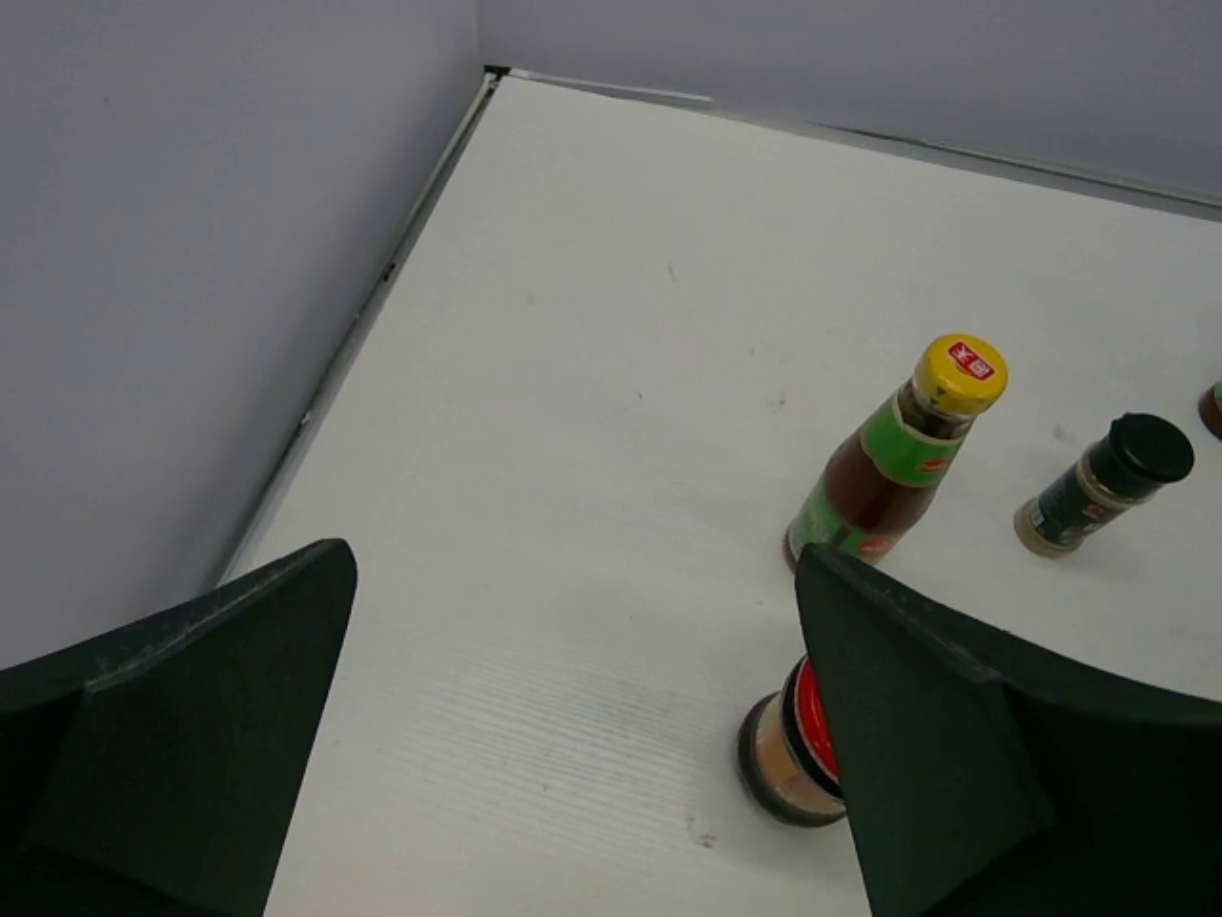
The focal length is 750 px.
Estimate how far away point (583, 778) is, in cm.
38.0
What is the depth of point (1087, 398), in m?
0.510
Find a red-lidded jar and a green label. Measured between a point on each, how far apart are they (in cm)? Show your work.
Red-lidded jar: at (787, 759), depth ≈ 30.0 cm
Green label: at (909, 457), depth ≈ 31.0 cm
Difference in the image plane ≈ 13.3 cm
Depth difference = 31.0 - 30.0 = 1.0 cm
Straight-line distance = √(difference in the image plane² + depth difference²) = √(13.3² + 1.0²) = 13.3 cm
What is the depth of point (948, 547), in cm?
45.1
